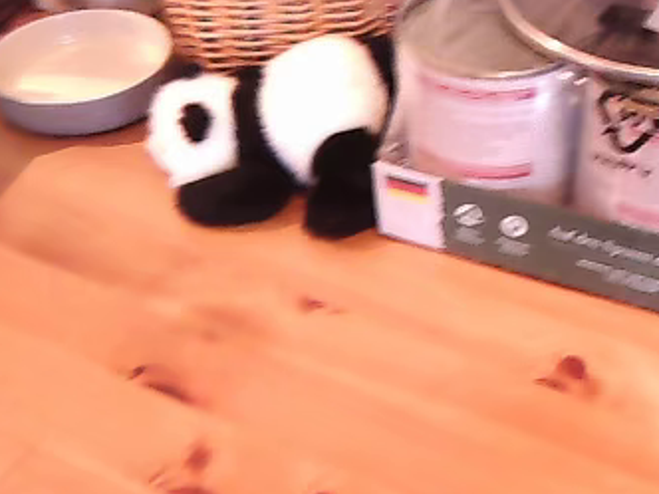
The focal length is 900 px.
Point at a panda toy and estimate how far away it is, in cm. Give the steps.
Position in the image: (247, 139)
Edges: (150, 127), (380, 139)
Size in pixels = √((380 - 150)² + (139 - 127)²) = 230 px
Real size ≈ 14.1 cm
Distance = focal length × real size / size in pixels = 900 × 14.1 / 230 = 55.2 cm
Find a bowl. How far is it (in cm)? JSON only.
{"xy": [74, 74], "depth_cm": 62.4}
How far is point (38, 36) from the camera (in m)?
0.642
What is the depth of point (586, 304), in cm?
49.5
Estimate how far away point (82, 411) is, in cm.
44.3
